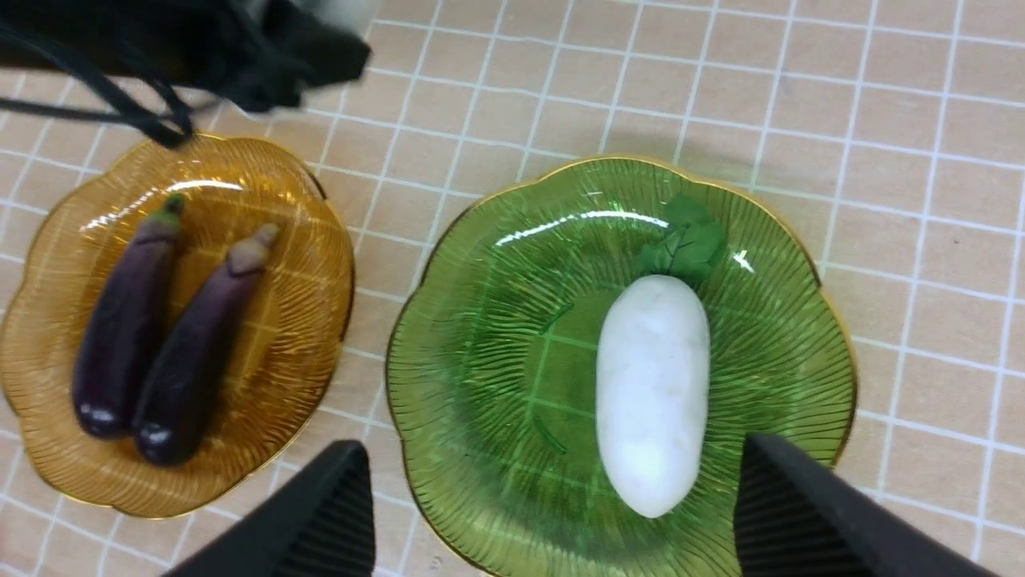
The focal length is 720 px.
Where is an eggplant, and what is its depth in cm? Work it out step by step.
Position in the image: (190, 365)
Edges: (154, 464), (234, 243)
Apparent size = sqrt((234 - 154)^2 + (464 - 243)^2) = 235 px
Real size ≈ 14.7 cm
Distance = focal length * real size / apparent size = 720 * 14.7 / 235 = 45.0 cm
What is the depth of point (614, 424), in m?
0.378
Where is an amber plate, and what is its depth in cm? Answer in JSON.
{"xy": [247, 183], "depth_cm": 50.3}
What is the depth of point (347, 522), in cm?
10.5
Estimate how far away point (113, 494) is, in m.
0.447
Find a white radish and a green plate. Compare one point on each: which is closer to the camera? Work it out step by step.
White radish: pixel (653, 341), depth ≈ 37.9 cm
Green plate: pixel (528, 275), depth ≈ 44.9 cm
Depths: 37.9 < 44.9
Closer to the camera: white radish
